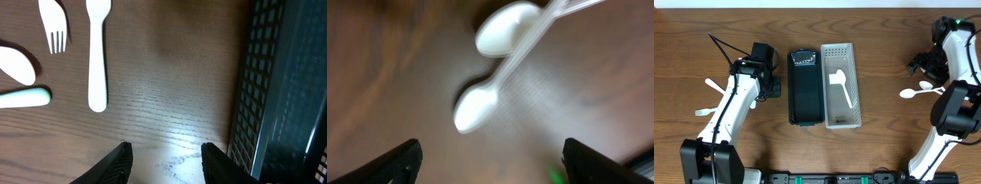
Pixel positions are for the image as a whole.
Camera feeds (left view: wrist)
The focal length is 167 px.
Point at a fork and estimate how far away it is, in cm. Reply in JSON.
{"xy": [53, 20], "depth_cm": 17.6}
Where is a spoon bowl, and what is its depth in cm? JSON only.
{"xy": [18, 66], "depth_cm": 18.8}
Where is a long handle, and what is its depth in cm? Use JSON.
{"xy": [97, 56], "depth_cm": 18.5}
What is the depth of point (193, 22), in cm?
17.5
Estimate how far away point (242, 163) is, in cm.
15.7
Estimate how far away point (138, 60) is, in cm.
18.9
